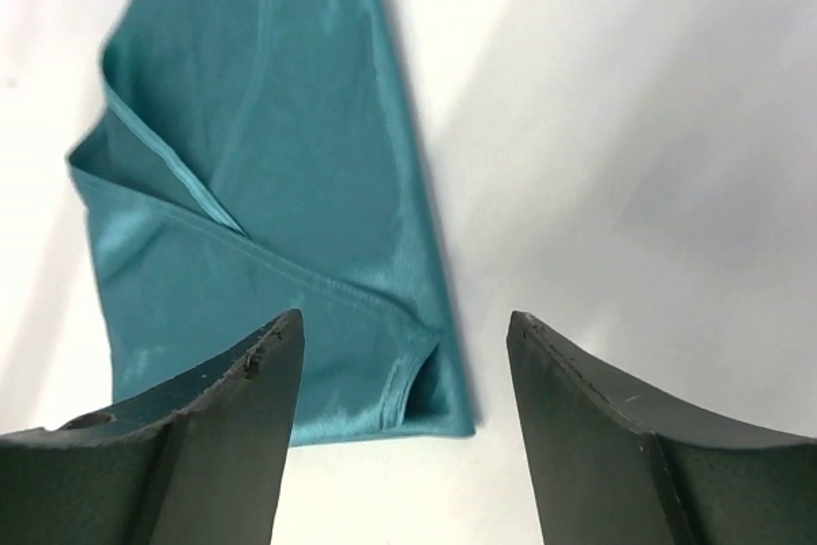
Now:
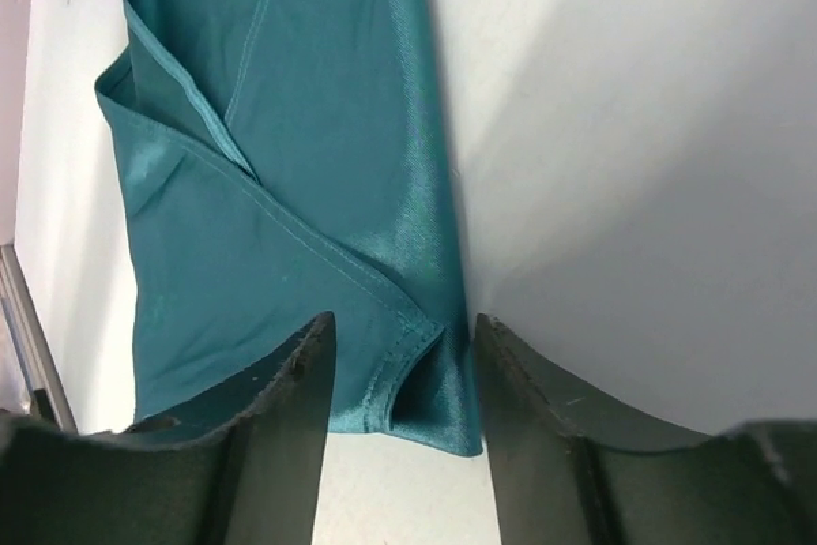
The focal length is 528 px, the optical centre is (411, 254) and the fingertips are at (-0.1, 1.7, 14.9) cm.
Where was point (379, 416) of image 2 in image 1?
[394, 410]
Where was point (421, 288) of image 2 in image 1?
[419, 305]
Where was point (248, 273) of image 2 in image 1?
[243, 318]
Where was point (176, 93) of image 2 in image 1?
[157, 166]
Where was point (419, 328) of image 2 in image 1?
[422, 337]
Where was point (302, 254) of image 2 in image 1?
[304, 293]
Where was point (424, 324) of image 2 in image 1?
[425, 334]
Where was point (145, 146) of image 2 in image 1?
[121, 214]
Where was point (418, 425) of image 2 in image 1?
[422, 419]
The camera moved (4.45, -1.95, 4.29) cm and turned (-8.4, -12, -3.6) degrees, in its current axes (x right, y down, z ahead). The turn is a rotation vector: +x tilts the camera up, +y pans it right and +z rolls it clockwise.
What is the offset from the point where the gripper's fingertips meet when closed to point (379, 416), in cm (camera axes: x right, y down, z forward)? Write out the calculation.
Match in image 1: (394, 410)
Lens distortion: small
With the camera's turn undone = (394, 410) rotated by (8.4, 12, 3.6) degrees = (497, 332)
Shift in x = 497 - 379 = 118 px
Pixels from centre = 497 - 411 = 86 px
Depth = (focal length × move right - pixels from centre × move ahead) / shift = (528 × 4.45 - 86 × 4.29) / 118 = (2349.6 - 368.94) / 118 = 1980.66 / 118 = 16.8 cm
Right of the camera = (x - centre x) × depth / focal length = (379 - 411) × 16.8 / 528 = -1.0 cm
Down from the camera = (y - centre y) × depth / focal length = (416 - 254) × 16.8 / 528 = 5.2 cm
Offset = (right, down, depth) - fingertips = (-1.0, 5.2, 16.8) - (-0.1, 1.7, 14.9) = (-0.9, 3.5, 1.9) cm
Between the fingers? no
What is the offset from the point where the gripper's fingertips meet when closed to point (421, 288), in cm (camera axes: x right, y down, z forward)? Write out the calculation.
Match in image 1: (419, 305)
Lens distortion: small
With the camera's turn undone = (419, 305) rotated by (8.4, 12, 3.6) degrees = (531, 231)
Shift in x = 531 - 421 = 110 px
Pixels from centre = 531 - 411 = 120 px
Depth = (focal length × move right - pixels from centre × move ahead) / shift = (528 × 4.45 - 120 × 4.29) / 110 = (2349.6 - 514.8) / 110 = 1834.8 / 110 = 16.7 cm
Right of the camera = (x - centre x) × depth / focal length = (421 - 411) × 16.7 / 528 = 0.3 cm
Down from the camera = (y - centre y) × depth / focal length = (288 - 254) × 16.7 / 528 = 1.1 cm
Offset = (right, down, depth) - fingertips = (0.3, 1.1, 16.7) - (-0.1, 1.7, 14.9) = (0.4, -0.6, 1.8) cm
Between the fingers? no
